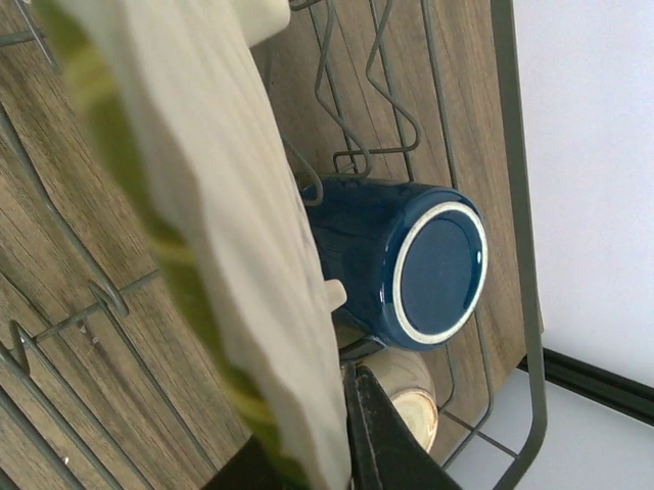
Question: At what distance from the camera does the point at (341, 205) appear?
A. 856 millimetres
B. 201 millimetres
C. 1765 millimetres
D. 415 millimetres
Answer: B

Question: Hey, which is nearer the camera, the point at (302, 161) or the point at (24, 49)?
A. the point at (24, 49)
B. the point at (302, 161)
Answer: A

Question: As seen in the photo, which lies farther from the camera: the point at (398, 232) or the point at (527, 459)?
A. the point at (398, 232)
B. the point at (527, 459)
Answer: B

